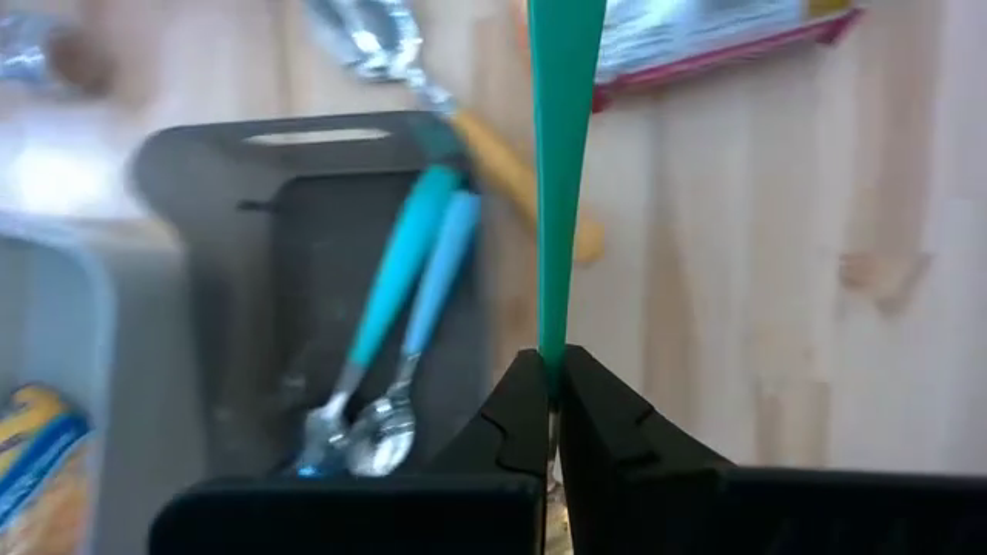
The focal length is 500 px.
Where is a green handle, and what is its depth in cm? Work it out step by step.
Pixel: (423, 210)
Endpoints: (361, 365), (441, 167)
Size in the image = √((441 - 361)² + (365 - 167)²) = 214 px
Actual size ≈ 10.9 cm
Distance = focal length × actual size / size in the image = 500 × 10.9 / 214 = 25.5 cm
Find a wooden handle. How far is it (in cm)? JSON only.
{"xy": [501, 164], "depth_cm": 24.8}
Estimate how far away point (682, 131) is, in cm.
23.7
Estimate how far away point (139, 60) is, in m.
0.271
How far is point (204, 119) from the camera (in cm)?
26.9
